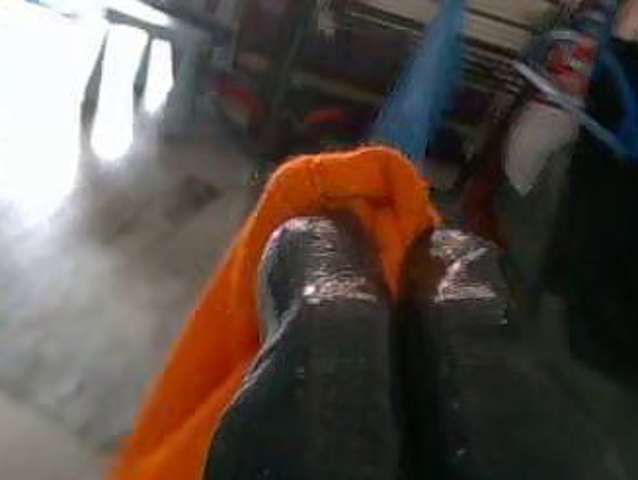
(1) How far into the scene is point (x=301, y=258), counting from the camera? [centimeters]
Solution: 8.3 cm
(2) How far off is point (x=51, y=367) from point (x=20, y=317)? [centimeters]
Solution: 12.4 cm
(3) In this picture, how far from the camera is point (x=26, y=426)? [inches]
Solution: 42.0 in
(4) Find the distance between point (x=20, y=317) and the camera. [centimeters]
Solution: 125.2 cm
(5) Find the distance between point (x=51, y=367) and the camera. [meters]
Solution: 1.179 m
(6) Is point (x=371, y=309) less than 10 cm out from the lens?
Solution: Yes
